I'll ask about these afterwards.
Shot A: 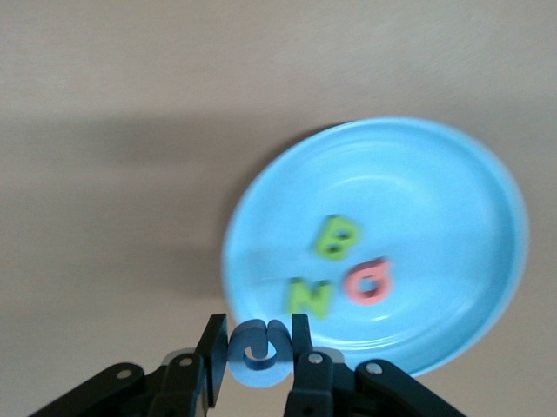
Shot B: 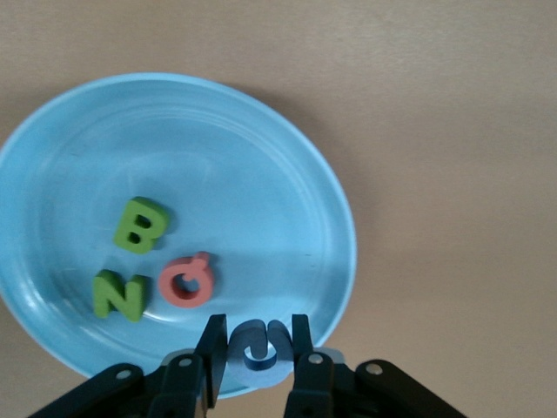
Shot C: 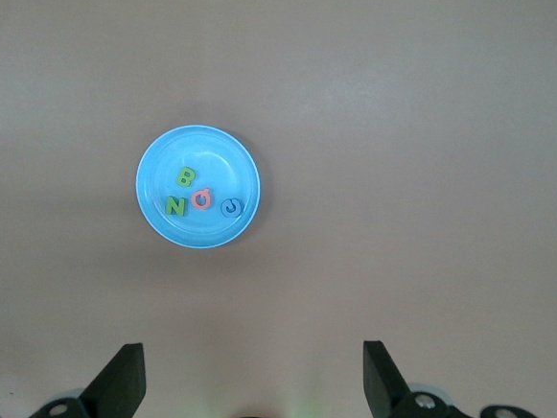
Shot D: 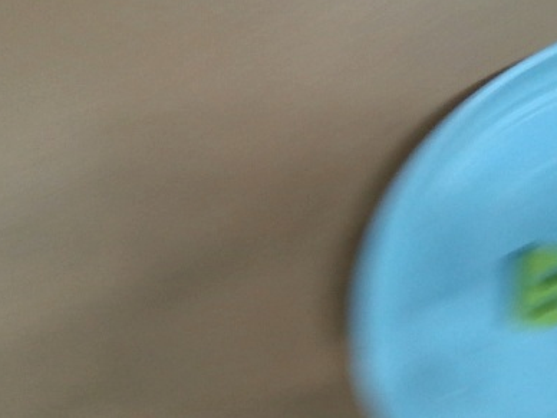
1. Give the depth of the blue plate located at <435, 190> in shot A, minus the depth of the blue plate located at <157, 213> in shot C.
-38.3 cm.
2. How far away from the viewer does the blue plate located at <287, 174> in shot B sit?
18.3 cm.
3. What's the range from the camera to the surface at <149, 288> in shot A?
25.5 cm.
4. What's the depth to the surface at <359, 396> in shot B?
10.4 cm.
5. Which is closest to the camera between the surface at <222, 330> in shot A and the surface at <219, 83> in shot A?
The surface at <222, 330> in shot A.
